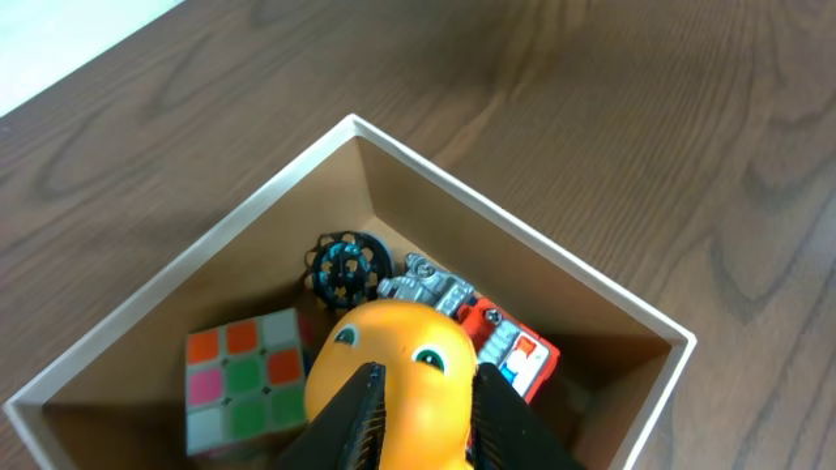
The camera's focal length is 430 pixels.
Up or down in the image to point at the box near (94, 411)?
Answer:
down
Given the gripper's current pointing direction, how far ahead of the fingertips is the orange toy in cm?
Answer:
3.1 cm
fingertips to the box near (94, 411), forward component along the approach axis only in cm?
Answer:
6.5 cm
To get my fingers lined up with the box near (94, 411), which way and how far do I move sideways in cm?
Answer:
14.8 cm to the left
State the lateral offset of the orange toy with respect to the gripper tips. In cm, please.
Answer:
0.7 cm to the left
